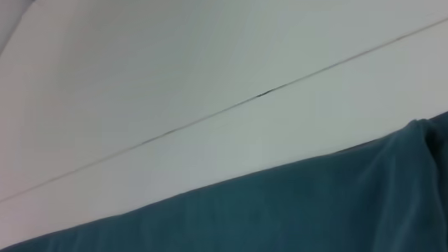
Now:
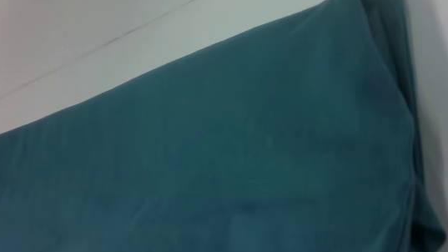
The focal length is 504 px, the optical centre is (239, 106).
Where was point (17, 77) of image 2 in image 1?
[45, 173]
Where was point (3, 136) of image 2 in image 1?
[31, 242]
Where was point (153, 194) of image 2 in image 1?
out of view
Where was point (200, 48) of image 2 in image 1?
[247, 164]
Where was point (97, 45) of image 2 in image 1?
[132, 147]
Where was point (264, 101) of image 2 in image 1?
[329, 241]
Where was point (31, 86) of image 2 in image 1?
[60, 185]
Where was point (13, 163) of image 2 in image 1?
out of view
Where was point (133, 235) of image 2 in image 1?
out of view
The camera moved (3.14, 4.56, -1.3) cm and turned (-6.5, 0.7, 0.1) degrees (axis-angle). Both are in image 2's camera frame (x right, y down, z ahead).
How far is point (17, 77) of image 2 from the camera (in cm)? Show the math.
Match in image 1: (45, 173)
Lens distortion: small
Without the rotation = (45, 173) rotated by (6.5, -0.7, -0.1) degrees = (40, 116)
Shift in y = 116 − 77 = 39 px
Pixels from centre = 116 − 106 = 10 px
Depth = (focal length × move down − pixels from centre × move ahead) / shift = (504 × 4.56 − 10 × (-1.3)) / 39 = (2298.24 − (-13)) / 39 = 2311.24 / 39 = 59.3 cm
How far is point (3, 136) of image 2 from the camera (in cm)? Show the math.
Match in image 1: (31, 242)
Lens distortion: small
Without the rotation = (31, 242) rotated by (6.5, -0.7, -0.1) degrees = (29, 183)
Shift in y = 183 − 136 = 47 px
Pixels from centre = 183 − 106 = 77 px
Depth = (focal length × move down − pixels from centre × move ahead) / shift = (504 × 4.56 − 77 × (-1.3)) / 47 = (2298.24 − (-100.1)) / 47 = 2398.34 / 47 = 51.0 cm
